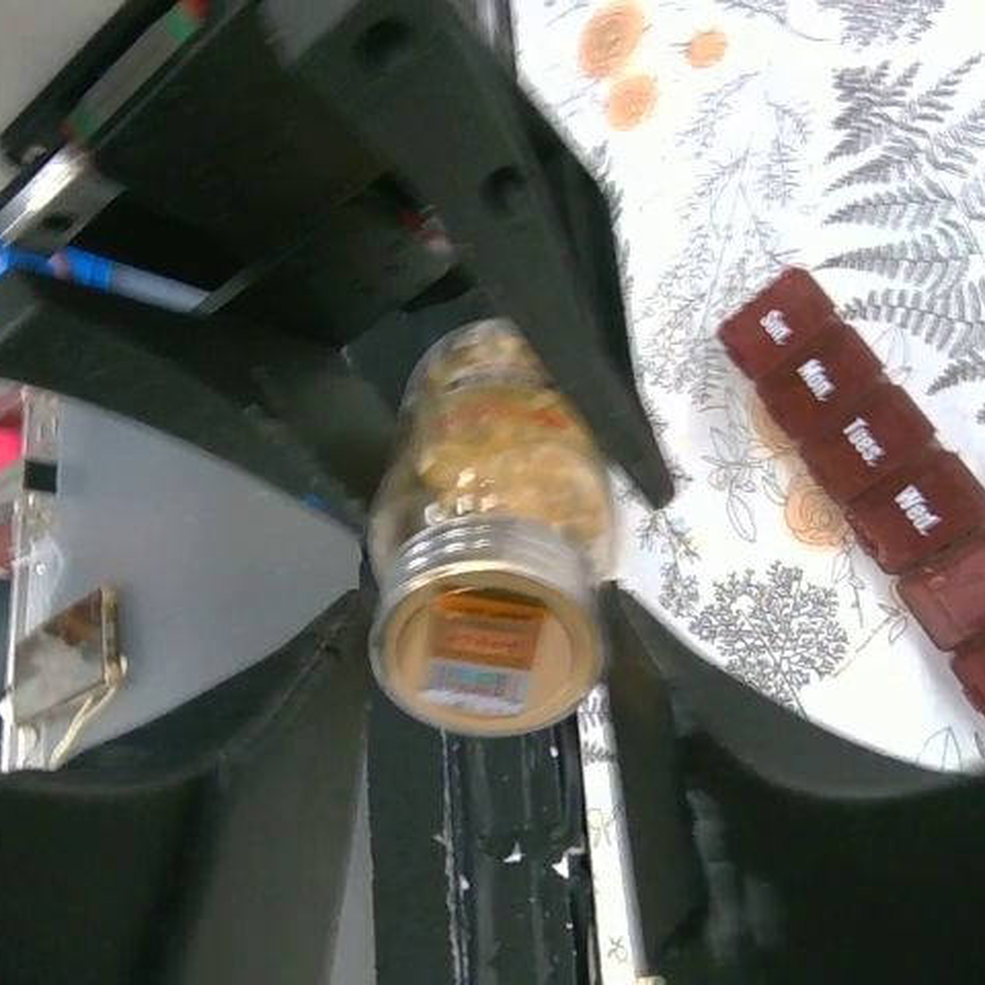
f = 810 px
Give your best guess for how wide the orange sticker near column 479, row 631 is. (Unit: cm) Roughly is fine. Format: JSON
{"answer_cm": 2}

